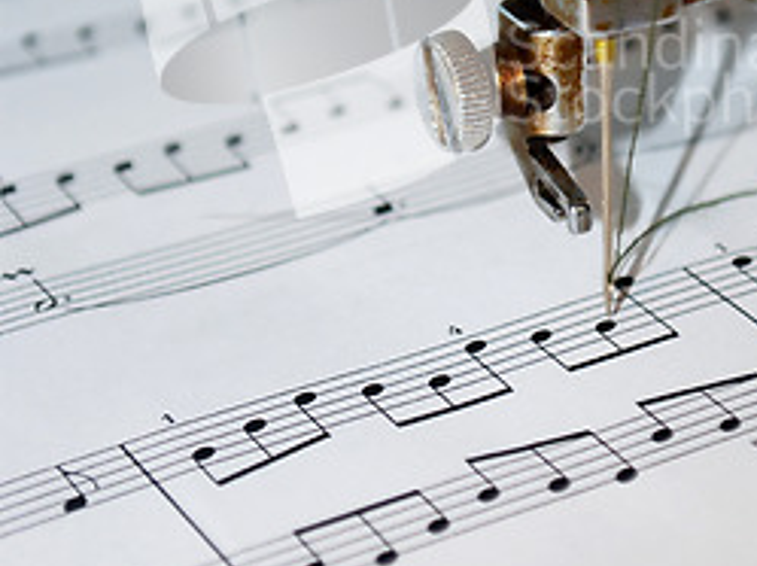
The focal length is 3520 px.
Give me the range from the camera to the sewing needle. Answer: Close to 33.5 cm.
